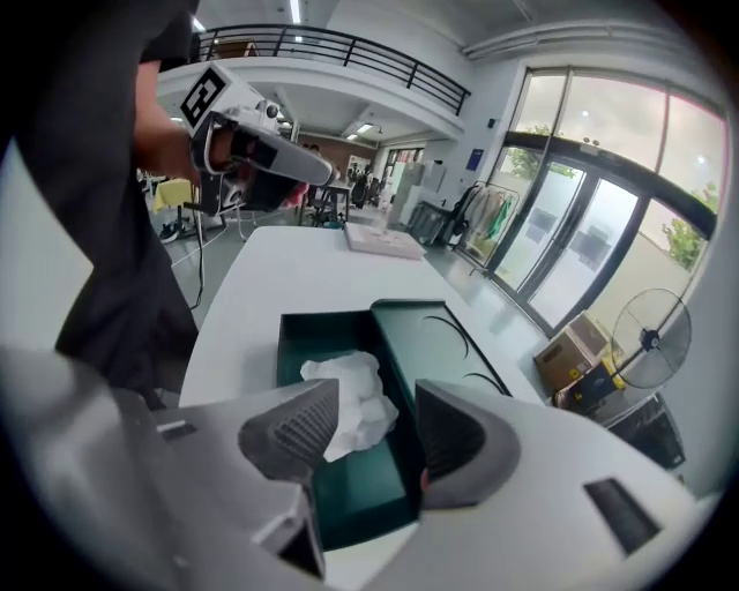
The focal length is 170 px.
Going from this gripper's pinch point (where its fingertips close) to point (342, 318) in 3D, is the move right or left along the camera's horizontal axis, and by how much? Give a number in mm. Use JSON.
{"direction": "left", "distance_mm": 43}

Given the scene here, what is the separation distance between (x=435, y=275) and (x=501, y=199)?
9.667 ft

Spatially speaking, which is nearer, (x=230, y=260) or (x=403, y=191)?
(x=230, y=260)

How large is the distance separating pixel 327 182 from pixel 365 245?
0.385m

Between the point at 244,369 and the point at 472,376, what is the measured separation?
30.2 centimetres

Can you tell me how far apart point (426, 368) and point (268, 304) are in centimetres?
27.9

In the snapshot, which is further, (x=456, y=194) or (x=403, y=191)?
(x=403, y=191)

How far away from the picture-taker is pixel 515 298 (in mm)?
2535

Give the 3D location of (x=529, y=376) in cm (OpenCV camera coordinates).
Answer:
(157.5, 86.2, 134.7)

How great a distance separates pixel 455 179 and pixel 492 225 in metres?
1.583

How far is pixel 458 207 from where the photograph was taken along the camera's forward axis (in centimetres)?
293.0

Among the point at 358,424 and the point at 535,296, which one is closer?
the point at 358,424

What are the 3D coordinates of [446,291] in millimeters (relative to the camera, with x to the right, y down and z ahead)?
(214, -7, 515)

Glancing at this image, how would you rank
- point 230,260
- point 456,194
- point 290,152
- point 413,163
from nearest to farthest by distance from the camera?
point 290,152, point 230,260, point 456,194, point 413,163

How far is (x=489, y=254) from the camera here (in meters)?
3.012

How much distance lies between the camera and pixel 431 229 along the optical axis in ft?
10.956

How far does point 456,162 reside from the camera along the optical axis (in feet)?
10.131

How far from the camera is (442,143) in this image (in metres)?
3.341

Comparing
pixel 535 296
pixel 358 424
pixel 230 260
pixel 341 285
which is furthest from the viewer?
pixel 535 296

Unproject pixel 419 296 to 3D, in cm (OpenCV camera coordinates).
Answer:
(11.3, 0.7, 44.8)

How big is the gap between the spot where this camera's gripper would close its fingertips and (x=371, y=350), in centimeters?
16.1

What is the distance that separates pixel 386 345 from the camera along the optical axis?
21.4cm

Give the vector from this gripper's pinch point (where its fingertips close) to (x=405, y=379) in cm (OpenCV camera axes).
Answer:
(3.9, 4.2, 7.3)

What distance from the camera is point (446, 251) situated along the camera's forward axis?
3566 mm

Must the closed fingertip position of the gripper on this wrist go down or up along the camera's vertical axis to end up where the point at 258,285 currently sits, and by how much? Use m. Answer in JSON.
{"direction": "up", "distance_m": 0.069}

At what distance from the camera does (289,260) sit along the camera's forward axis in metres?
0.403

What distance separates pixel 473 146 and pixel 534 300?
3.186 metres
